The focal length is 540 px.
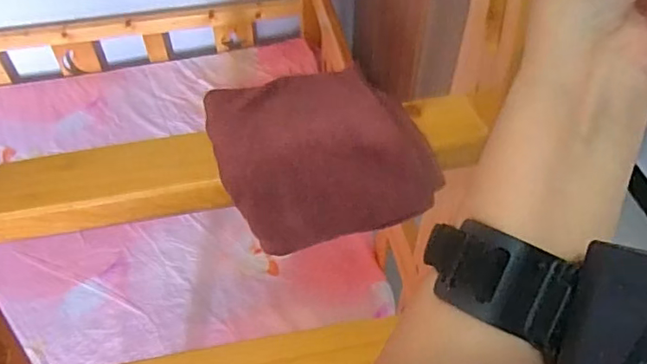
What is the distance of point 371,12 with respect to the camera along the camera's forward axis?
160.6 centimetres

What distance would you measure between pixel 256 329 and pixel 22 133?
92.6 centimetres

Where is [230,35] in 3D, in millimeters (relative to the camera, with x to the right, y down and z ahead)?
(-294, -462, 1720)

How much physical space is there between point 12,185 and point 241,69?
1330mm

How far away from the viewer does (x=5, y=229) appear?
0.383 meters

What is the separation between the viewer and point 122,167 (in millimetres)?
414

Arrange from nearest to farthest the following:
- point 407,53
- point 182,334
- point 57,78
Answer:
point 182,334 < point 407,53 < point 57,78

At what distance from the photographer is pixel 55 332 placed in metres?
1.172

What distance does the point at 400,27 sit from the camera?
55.68 inches

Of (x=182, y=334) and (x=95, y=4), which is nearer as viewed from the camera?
(x=182, y=334)

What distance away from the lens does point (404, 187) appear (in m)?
0.389

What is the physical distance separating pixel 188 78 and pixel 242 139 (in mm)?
1351

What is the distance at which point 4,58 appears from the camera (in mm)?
1617

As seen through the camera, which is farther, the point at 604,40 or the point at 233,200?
the point at 233,200

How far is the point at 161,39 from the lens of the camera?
1.682 metres

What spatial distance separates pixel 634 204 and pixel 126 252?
1581 millimetres

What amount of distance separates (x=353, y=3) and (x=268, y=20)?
274mm

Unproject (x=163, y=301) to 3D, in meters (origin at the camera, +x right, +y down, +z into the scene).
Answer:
(-0.358, 0.266, 1.213)

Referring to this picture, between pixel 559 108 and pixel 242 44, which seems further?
pixel 242 44

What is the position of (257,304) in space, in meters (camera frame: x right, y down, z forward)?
(-0.147, 0.273, 1.210)

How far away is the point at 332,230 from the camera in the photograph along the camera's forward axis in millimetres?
398

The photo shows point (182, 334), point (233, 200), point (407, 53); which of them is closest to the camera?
point (233, 200)

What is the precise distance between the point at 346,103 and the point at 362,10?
4.416 ft
